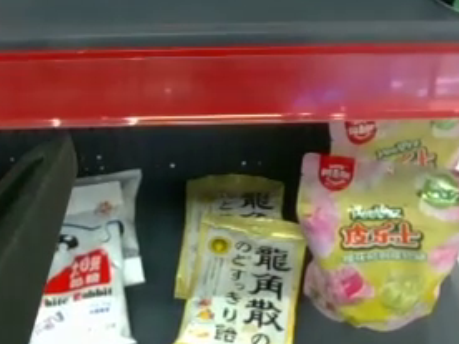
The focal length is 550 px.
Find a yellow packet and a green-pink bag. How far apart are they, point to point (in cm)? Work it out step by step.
Yellow packet: pixel (250, 281), depth ≈ 62.6 cm
Green-pink bag: pixel (391, 240), depth ≈ 54.4 cm
Difference across the image ≈ 14.9 cm
Depth difference = 62.6 - 54.4 = 8.2 cm
Straight-line distance = sqrt(difference across the image^2 + depth difference^2) = sqrt(14.9^2 + 8.2^2) = 17.0 cm
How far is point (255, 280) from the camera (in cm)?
62.8
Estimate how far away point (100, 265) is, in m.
0.62
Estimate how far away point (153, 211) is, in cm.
71.6
